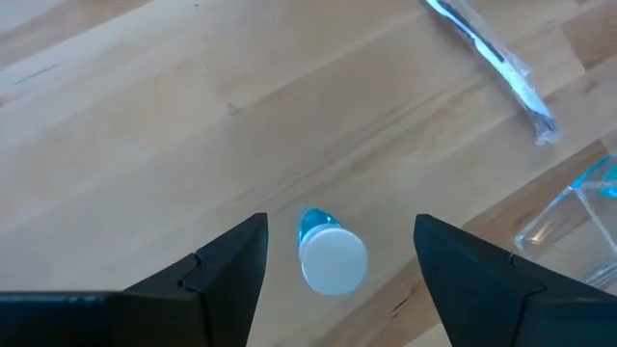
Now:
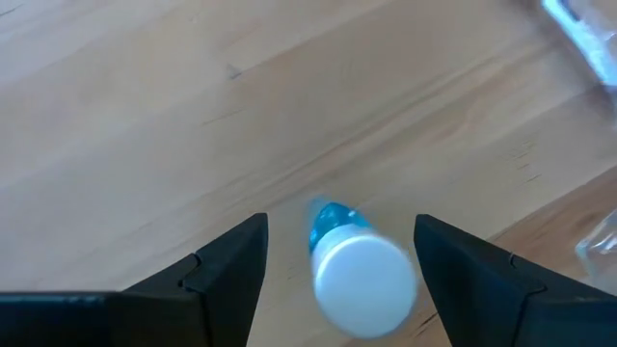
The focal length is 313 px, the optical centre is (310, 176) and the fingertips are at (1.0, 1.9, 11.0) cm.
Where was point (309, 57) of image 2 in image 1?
[295, 94]
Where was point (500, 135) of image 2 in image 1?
[449, 152]
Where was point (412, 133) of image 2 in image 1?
[380, 153]
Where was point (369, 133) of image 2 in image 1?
[346, 154]
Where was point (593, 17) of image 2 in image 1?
[514, 59]
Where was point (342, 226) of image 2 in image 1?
[319, 225]
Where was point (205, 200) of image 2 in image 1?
[215, 214]
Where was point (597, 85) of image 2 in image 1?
[521, 110]
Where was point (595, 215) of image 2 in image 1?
[530, 213]
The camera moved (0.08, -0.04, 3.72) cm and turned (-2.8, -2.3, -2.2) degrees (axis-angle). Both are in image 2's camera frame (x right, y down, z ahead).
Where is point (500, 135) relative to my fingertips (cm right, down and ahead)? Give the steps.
In image 1: (449, 152)
Lens distortion: small
With the camera's turn undone = (449, 152) rotated by (2.8, 2.3, 2.2) degrees = (466, 142)
Shift in x = 466 − 500 = -34 px
Pixels from centre = 466 − 310 = 156 px
Depth = (focal length × move right − pixels from centre × move ahead) / shift = (313 × 0.08 − 156 × 3.72) / (-34) = (25.04 − 580.32) / (-34) = -555.28 / (-34) = 16.3 cm
Right of the camera = (x − centre x) × depth / focal length = (500 − 310) × 16.3 / 313 = 9.9 cm
Down from the camera = (y − centre y) × depth / focal length = (135 − 176) × 16.3 / 313 = -2.1 cm
From the fingertips = (right, down, depth) − fingertips = (9.9, -2.1, 16.3) − (1.0, 1.9, 11.0) = (8.9, -4.0, 5.3) cm
Would closing now pinch that exact spot? no
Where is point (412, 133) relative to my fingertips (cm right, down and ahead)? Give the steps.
In image 1: (380, 153)
Lens distortion: small
With the camera's turn undone = (380, 153) rotated by (2.8, 2.3, 2.2) degrees = (395, 140)
Shift in x = 395 − 412 = -17 px
Pixels from centre = 395 − 310 = 85 px
Depth = (focal length × move right − pixels from centre × move ahead) / shift = (313 × 0.08 − 85 × 3.72) / (-17) = (25.04 − 316.2) / (-17) = -291.16 / (-17) = 17.1 cm
Right of the camera = (x − centre x) × depth / focal length = (412 − 310) × 17.1 / 313 = 5.6 cm
Down from the camera = (y − centre y) × depth / focal length = (133 − 176) × 17.1 / 313 = -2.3 cm
From the fingertips = (right, down, depth) − fingertips = (5.6, -2.3, 17.1) − (1.0, 1.9, 11.0) = (4.6, -4.2, 6.1) cm
Would closing now pinch that exact spot? no
